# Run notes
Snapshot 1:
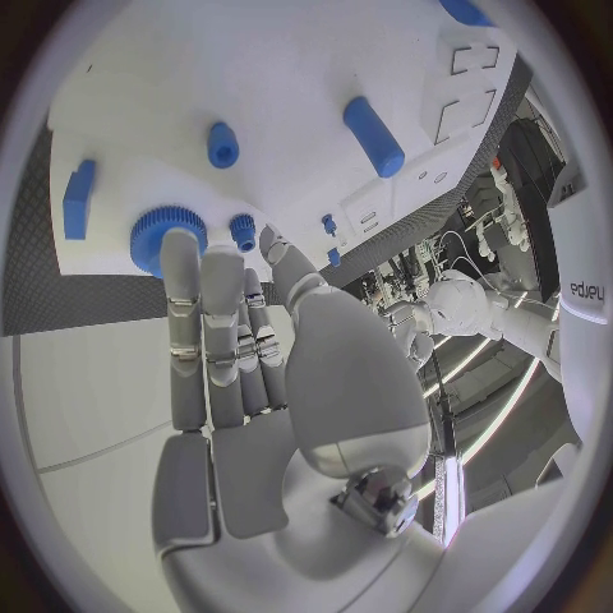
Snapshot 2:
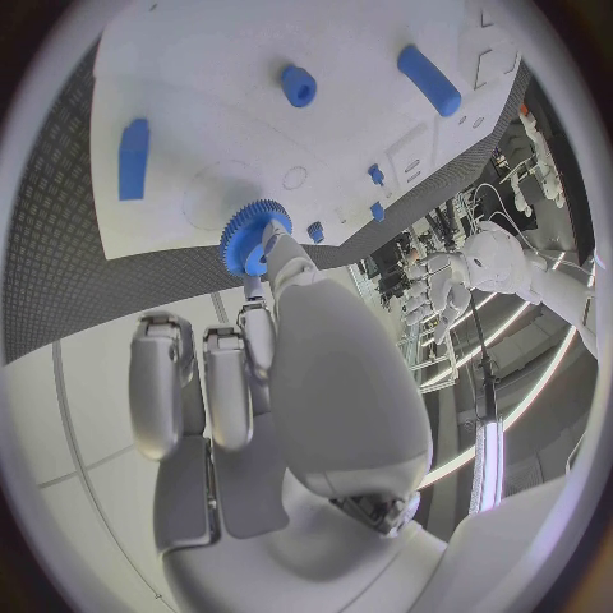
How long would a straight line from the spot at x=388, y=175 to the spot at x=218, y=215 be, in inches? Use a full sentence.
Between the spot at x=388, y=175 and the spot at x=218, y=215, the distance is 8.6 inches.
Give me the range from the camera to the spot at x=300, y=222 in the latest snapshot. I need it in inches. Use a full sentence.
The distance from the camera to the spot at x=300, y=222 in the latest snapshot is 8.5 inches.
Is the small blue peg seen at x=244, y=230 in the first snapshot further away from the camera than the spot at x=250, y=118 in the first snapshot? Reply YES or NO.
YES.
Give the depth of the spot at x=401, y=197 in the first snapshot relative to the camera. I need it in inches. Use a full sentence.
The camera depth at the spot at x=401, y=197 in the first snapshot is 7.9 inches.
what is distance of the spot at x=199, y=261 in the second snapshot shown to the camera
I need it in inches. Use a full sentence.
Looking through the camera, the spot at x=199, y=261 in the second snapshot shown is about 7.1 inches away.
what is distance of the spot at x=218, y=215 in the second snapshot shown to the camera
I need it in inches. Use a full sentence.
Seen from the camera, the spot at x=218, y=215 in the second snapshot shown lies at a depth of 5.2 inches.
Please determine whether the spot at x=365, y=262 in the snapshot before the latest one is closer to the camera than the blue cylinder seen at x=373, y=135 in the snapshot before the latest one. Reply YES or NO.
NO.
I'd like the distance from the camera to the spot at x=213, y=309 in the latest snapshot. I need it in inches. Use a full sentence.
The z-distance from the camera to the spot at x=213, y=309 in the latest snapshot is 36.0 inches.
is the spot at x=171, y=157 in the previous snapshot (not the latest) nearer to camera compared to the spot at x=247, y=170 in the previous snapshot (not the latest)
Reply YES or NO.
YES.
